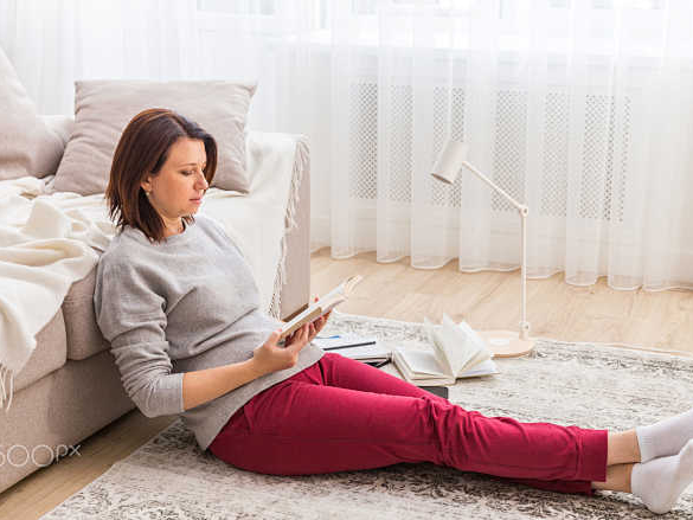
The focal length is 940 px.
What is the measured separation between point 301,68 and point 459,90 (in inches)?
24.6

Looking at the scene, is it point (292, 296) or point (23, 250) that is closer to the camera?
point (23, 250)

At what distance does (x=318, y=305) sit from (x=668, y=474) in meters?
0.72

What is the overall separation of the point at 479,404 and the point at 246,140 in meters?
1.12

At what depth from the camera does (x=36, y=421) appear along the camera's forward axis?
6.29 feet

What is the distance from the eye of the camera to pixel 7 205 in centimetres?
250

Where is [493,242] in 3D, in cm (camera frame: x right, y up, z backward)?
(57, 7, -360)

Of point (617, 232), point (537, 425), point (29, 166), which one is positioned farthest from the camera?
point (617, 232)

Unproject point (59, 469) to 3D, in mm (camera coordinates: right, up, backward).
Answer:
(-615, -450, -2010)

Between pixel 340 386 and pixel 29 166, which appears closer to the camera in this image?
pixel 340 386

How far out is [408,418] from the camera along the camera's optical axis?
6.05ft

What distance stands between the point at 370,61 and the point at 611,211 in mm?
1079

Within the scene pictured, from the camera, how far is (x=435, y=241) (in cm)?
361

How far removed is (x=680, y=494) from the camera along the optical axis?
177 cm

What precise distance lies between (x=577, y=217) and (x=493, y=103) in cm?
52

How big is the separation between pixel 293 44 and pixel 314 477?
2.16m

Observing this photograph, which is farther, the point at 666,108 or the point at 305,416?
the point at 666,108

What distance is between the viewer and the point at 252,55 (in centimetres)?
371

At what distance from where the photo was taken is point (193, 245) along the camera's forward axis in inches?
79.4

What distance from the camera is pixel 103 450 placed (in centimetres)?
211

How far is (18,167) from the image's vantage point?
9.10 ft

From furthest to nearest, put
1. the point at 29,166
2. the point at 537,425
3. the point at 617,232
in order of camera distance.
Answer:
the point at 617,232 > the point at 29,166 > the point at 537,425

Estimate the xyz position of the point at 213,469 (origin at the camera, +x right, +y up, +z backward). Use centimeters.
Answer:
(-28, -44, -199)
